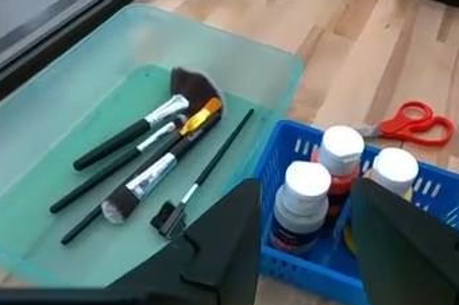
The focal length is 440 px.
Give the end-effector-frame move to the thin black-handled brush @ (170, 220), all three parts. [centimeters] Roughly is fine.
left: 9 cm, down: 13 cm, forward: 19 cm
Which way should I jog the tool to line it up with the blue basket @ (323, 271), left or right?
right
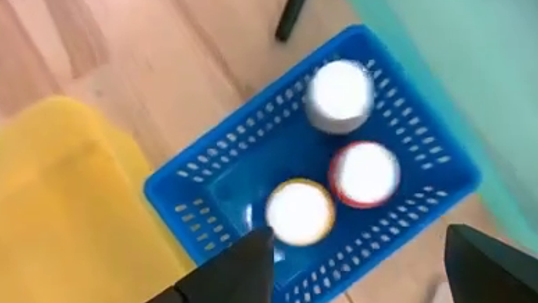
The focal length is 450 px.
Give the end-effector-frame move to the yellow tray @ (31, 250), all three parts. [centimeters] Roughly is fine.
left: 21 cm, down: 10 cm, forward: 17 cm
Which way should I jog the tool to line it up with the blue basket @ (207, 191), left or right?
left
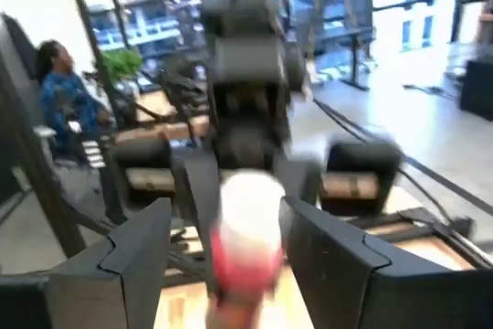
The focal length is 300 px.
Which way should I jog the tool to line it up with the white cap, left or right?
right
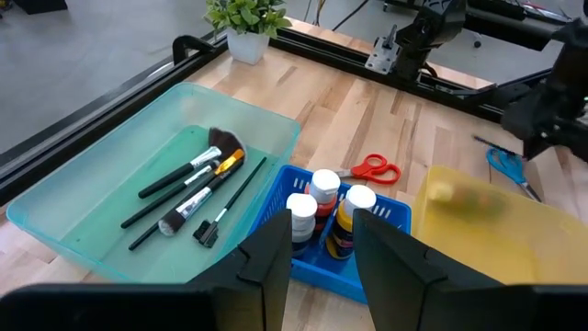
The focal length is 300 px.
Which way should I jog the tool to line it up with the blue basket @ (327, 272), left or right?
right
